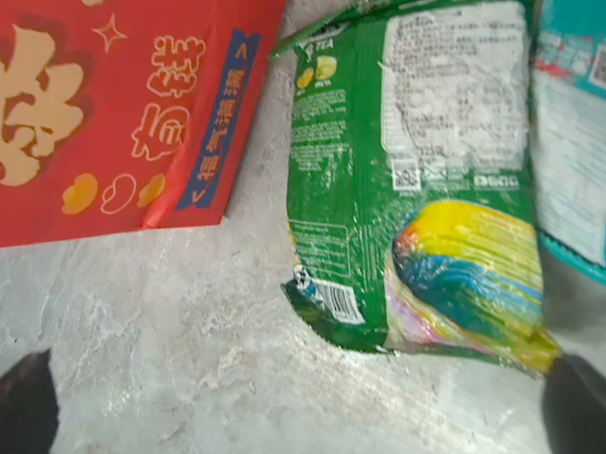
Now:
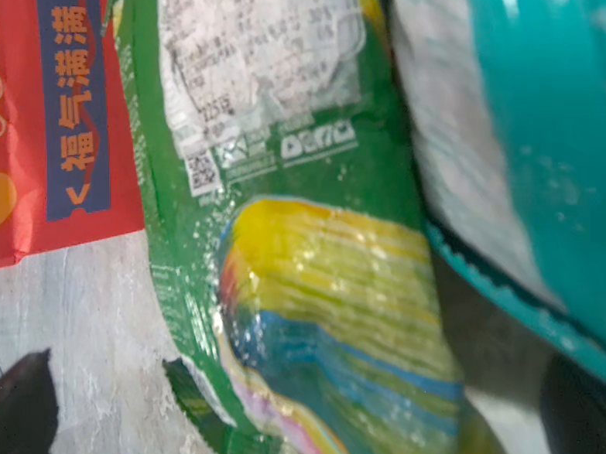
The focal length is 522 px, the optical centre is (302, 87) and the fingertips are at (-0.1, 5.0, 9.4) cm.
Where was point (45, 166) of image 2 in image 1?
[189, 174]
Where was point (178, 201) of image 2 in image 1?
[377, 189]
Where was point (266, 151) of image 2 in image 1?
[462, 179]
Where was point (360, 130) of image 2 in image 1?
[519, 182]
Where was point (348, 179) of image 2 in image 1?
[510, 201]
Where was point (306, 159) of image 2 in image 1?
[489, 188]
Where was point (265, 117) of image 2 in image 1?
[467, 163]
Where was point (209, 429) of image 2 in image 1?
[321, 327]
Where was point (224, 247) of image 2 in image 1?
[410, 219]
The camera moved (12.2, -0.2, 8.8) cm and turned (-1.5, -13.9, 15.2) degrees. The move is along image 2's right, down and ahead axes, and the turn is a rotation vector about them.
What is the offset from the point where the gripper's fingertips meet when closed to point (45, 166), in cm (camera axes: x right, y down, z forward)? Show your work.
Same point in image 1: (189, 174)
Lens distortion: small
Without the rotation = (189, 174) rotated by (1.5, 13.9, -15.2) degrees = (340, 168)
Disparity in x = 340 - 45 = 295 px
Pixels from centre = 340 - 302 = 38 px
Depth = (focal length * move right - pixels from centre * move ahead) / disparity = (522 * 12.2 - 38 * 8.8) / 295 = (6368.4 - 334.4) / 295 = 6034 / 295 = 20.5 cm
Right of the camera ≈ -10.0 cm
Down from the camera ≈ 2.9 cm
Offset = (right, down, depth) - fingertips = (-10.0, 2.9, 20.5) - (-0.1, 5.0, 9.4) = (-9.9, -2.1, 11.1) cm
Is that point where the fingertips would close? no
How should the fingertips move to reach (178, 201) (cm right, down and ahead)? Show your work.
Same point in image 1: (377, 189)
Lens distortion: small
Without the rotation = (377, 189) rotated by (1.5, 13.9, -15.2) degrees = (536, 140)
Disparity in x = 536 - 178 = 358 px
Pixels from centre = 536 - 302 = 234 px
Depth = (focal length * move right - pixels from centre * move ahead) / disparity = (522 * 12.2 - 234 * 8.8) / 358 = (6368.4 - 2059.2) / 358 = 4309.2 / 358 = 12.0 cm
Right of the camera ≈ -2.8 cm
Down from the camera ≈ 2.4 cm
Offset = (right, down, depth) - fingertips = (-2.8, 2.4, 12.0) - (-0.1, 5.0, 9.4) = (-2.7, -2.6, 2.6) cm
Is that point where the fingertips would close? no
